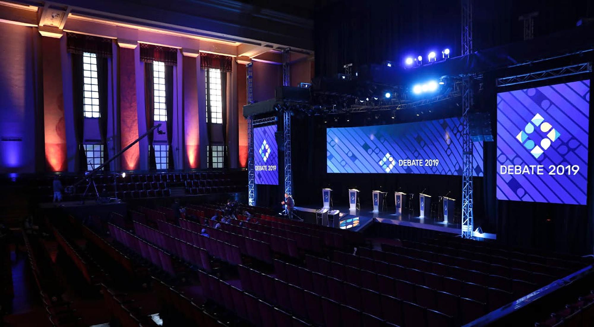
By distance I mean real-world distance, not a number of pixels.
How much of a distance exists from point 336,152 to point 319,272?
10.7 m

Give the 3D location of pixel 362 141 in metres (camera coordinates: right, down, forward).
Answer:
(2.61, -0.88, 15.34)

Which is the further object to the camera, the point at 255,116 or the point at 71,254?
the point at 255,116

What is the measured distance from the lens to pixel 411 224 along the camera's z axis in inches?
440

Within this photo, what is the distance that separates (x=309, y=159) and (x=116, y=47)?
32.2ft

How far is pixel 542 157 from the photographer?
7969 mm

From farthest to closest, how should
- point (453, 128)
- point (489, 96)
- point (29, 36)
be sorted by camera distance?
point (29, 36)
point (453, 128)
point (489, 96)

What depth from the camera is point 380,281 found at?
4.92 meters

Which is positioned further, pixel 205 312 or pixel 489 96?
pixel 489 96

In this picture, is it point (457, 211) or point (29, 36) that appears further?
point (29, 36)

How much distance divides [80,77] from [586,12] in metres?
17.1

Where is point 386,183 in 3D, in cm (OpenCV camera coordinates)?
(354, 79, 1527)

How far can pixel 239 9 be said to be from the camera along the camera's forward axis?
54.2 feet

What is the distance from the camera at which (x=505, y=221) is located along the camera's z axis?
28.8ft

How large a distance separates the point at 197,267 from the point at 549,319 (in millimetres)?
5659

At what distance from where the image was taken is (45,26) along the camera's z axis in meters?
14.9

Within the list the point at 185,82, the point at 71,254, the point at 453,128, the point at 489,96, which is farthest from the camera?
the point at 185,82

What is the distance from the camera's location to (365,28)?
47.7 ft

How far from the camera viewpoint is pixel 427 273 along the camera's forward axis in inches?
195

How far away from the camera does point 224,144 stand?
1956cm

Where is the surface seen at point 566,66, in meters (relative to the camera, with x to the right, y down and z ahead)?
(5.41, -1.95, 7.73)

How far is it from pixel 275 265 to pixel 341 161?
10.5 meters

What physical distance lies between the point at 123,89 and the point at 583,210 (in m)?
16.9
